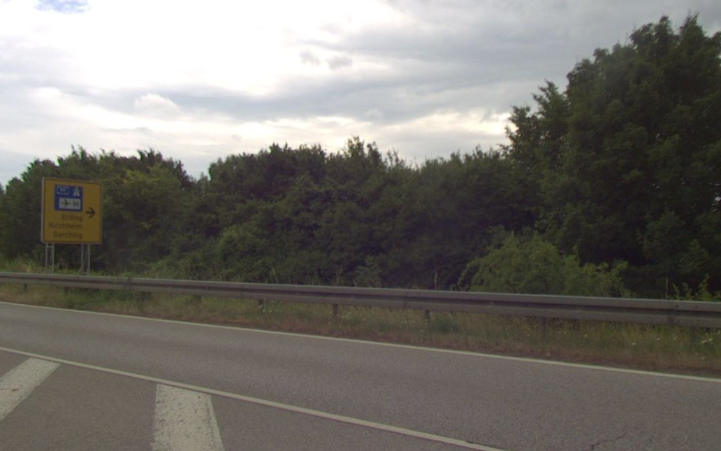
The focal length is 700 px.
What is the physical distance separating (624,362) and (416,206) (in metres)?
14.9

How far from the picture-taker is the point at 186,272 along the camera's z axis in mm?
27906

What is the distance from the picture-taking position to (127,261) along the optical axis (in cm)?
3335

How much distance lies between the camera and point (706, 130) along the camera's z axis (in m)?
18.4

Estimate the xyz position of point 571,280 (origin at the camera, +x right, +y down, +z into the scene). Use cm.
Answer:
(327, 82, 1096)

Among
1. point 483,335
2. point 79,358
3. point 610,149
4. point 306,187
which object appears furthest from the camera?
point 306,187

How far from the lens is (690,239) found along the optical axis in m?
18.3

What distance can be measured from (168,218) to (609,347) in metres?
27.2

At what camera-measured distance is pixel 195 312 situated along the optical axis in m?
14.2

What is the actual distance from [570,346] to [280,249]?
62.6ft

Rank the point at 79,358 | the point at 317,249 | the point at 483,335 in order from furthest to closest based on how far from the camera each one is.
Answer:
the point at 317,249 → the point at 483,335 → the point at 79,358

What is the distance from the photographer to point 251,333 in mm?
11902

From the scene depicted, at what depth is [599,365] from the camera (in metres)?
8.43

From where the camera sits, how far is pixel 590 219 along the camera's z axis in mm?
20704

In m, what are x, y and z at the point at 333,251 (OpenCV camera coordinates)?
(-0.99, 0.91, 25.29)

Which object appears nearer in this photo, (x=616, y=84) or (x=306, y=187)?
(x=616, y=84)

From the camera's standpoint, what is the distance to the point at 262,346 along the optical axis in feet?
33.8

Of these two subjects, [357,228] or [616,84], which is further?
[357,228]

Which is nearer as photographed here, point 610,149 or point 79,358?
point 79,358

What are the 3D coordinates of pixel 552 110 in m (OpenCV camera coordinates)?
(7.04, -4.11, 26.04)

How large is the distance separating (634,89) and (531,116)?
932 cm

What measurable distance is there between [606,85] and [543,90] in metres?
7.59

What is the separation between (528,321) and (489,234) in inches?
490
